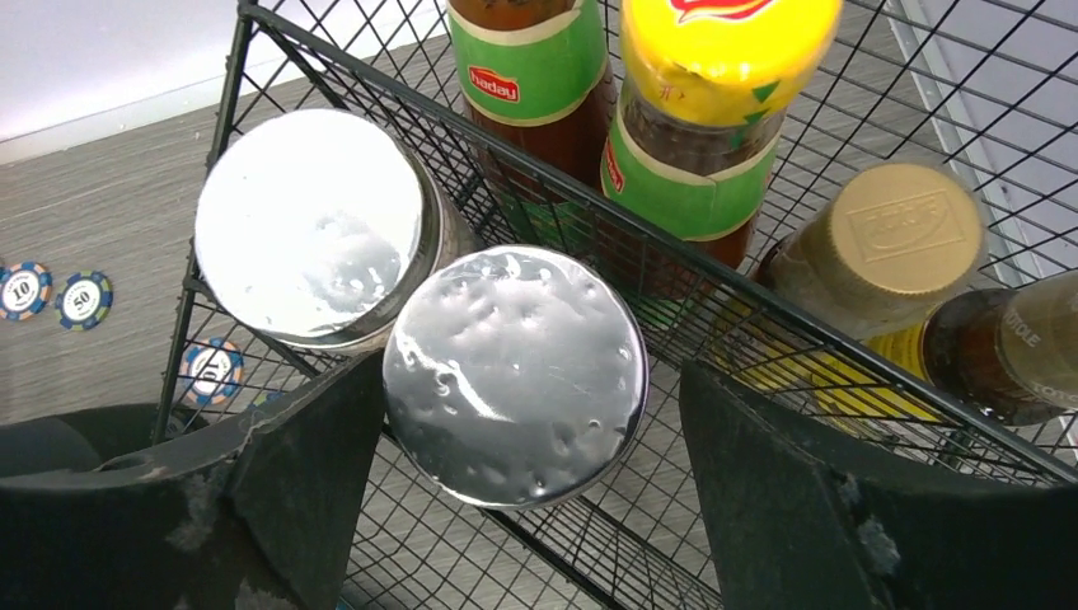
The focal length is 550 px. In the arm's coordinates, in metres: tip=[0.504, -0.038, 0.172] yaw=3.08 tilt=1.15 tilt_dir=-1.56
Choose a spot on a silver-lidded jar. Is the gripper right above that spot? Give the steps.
Silver-lidded jar: pixel (514, 365)
Going straight down, the gripper lands at: (530, 368)
Offset right in the image: about 0.003 m
Offset up in the image: about -0.004 m
Image right, in the arm's axes = (cos(yaw), sin(yaw)) = (cos(3.08), sin(3.08)) = (-0.998, 0.062)
Image up, in the arm's axes = (-sin(yaw), cos(yaw)) = (-0.062, -0.998)
Move = offset right * image right + offset up * image up = 0.003 * (-0.998, 0.062) + (-0.004) * (-0.062, -0.998) = (-0.003, 0.004) m
Target = tip + move = (0.504, -0.038) + (-0.003, 0.004) = (0.501, -0.034) m
Distance to move = sqrt((-0.003)^2 + 0.004^2) = 0.005 m
Lined up (within 0.02 m)? 0.005 < 0.02, so yes
